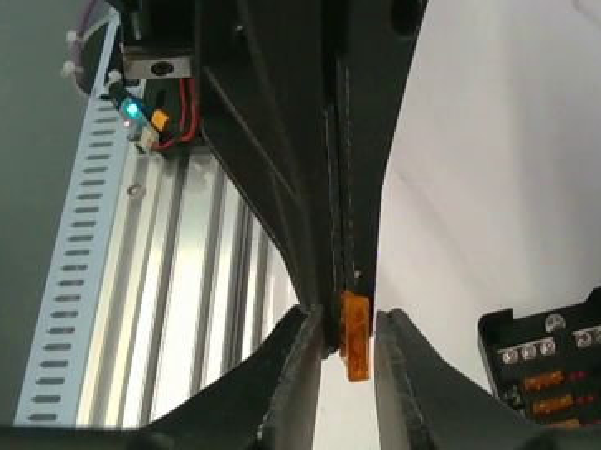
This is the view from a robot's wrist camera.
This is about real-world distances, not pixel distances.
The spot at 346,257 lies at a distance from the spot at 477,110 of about 0.317 meters.
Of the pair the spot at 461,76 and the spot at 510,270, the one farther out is the spot at 461,76.
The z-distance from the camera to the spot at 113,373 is 0.407 meters.
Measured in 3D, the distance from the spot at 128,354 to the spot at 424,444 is 0.365 meters.
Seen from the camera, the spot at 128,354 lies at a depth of 0.410 meters.
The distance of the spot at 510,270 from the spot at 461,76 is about 0.153 meters.
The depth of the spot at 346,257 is 0.152 meters.
